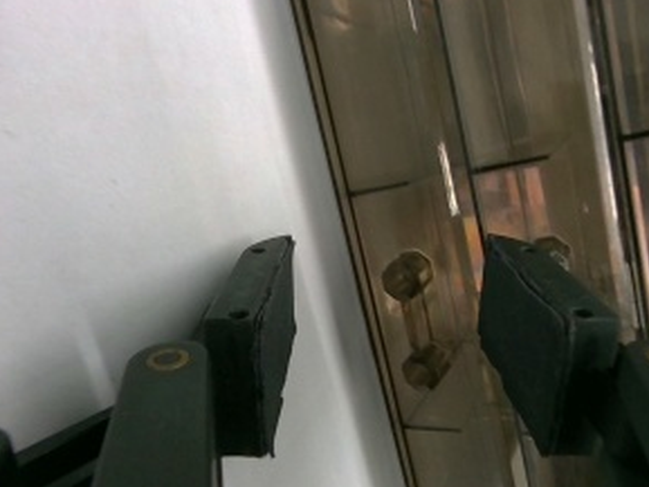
small drawer knob (x, y) = x=407, y=277
